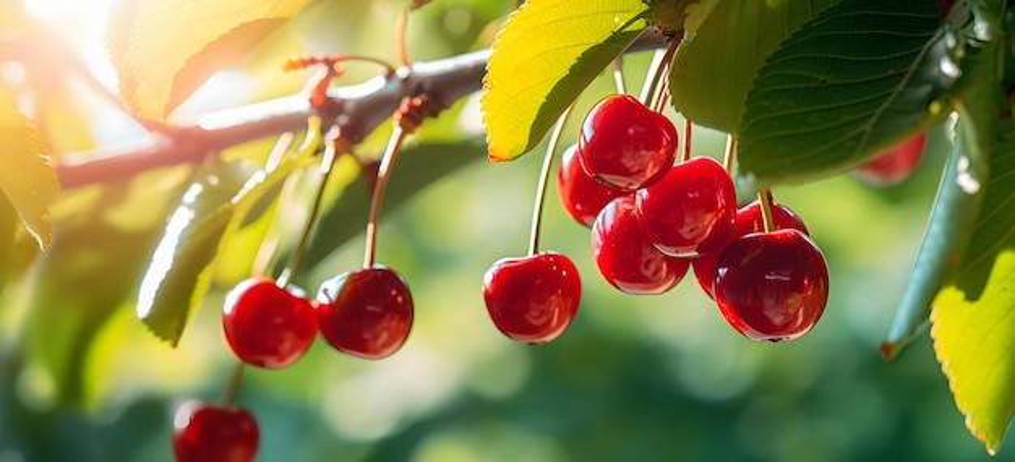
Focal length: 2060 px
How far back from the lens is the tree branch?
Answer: about 537 mm
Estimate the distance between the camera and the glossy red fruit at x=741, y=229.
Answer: about 417 mm
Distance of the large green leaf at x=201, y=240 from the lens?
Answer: about 456 mm
